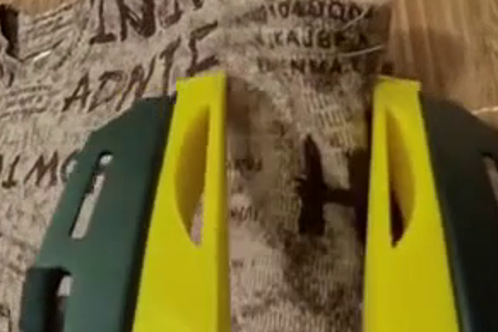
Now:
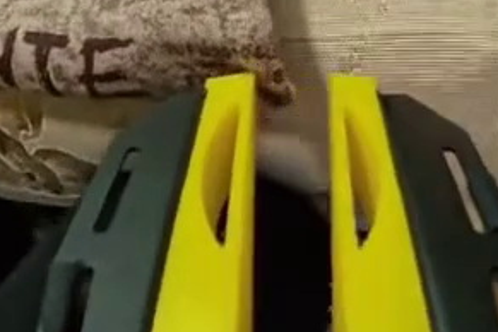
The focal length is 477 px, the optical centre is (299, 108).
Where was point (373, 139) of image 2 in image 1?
moved
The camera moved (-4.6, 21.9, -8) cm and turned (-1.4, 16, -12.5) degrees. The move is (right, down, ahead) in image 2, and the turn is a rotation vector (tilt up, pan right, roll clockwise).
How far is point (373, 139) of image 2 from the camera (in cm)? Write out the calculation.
Same point in image 1: it moved, so can't triangulate
Estimated depth ≈ 9.6 cm
